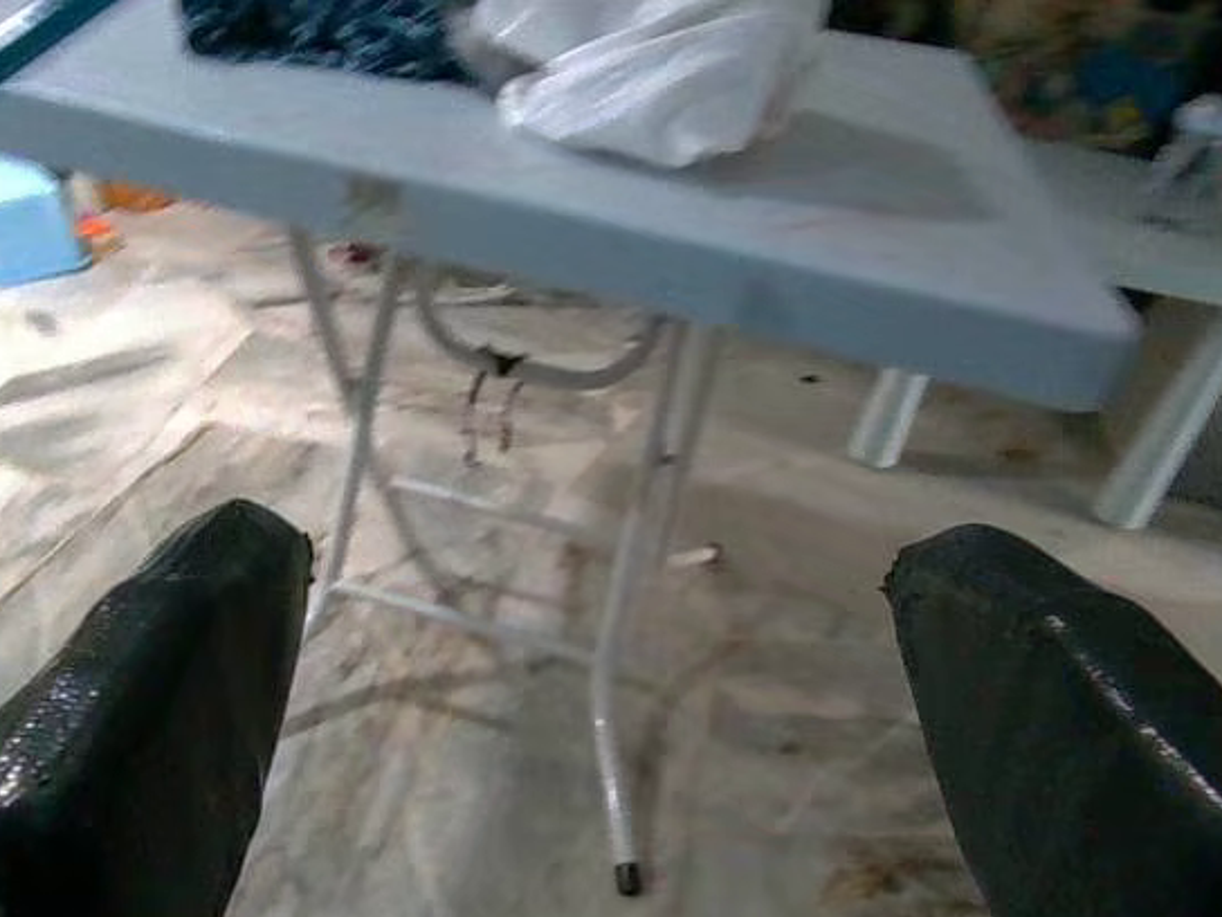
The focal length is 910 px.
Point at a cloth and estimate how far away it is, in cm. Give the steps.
Position in the image: (396, 39)
Edges: (187, 41), (448, 41)
Span in pixels = 448 − 187 = 261 px
Real span ≈ 16.2 cm
Depth = focal length × real span / span in pixels = 910 × 16.2 / 261 = 56.5 cm
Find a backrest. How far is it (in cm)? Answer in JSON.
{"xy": [1086, 742], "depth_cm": 6.7}
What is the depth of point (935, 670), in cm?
9.1
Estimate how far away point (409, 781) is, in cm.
99.9
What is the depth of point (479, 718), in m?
1.075
